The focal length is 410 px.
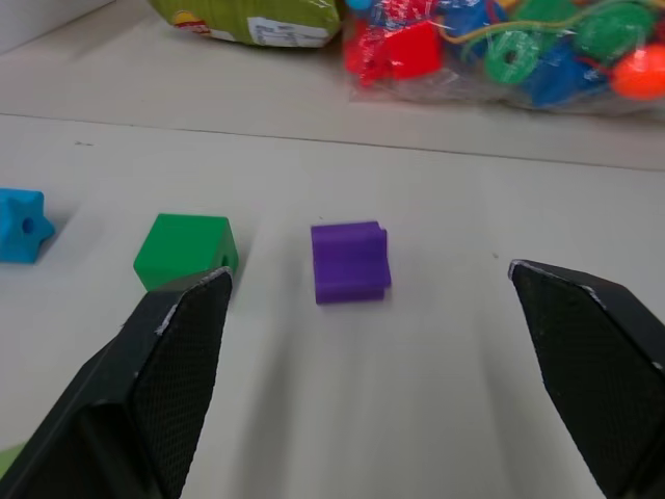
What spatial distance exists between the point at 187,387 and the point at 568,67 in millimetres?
283

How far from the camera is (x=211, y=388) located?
0.09 metres

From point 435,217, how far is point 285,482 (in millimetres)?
135

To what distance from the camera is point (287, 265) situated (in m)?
0.18

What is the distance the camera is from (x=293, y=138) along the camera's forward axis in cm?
25.3

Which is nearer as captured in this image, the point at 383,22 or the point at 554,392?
the point at 554,392

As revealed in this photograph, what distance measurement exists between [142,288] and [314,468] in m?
0.10

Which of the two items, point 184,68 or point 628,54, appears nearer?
point 628,54

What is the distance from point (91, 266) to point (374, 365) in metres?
0.13

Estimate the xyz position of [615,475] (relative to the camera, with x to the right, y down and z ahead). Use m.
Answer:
(0.048, 0.039, 0.068)

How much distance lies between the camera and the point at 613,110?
26.7 centimetres

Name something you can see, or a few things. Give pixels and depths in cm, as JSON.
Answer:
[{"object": "purple block", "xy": [351, 262], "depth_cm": 16.4}]

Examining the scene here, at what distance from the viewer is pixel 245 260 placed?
0.597 feet

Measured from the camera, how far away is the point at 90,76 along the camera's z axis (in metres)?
0.30

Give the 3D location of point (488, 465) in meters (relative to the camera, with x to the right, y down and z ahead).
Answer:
(0.048, 0.068, 0.124)

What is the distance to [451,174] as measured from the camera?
23.0cm

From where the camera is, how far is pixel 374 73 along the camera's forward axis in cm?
27.3

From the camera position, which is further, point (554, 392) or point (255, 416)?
point (255, 416)
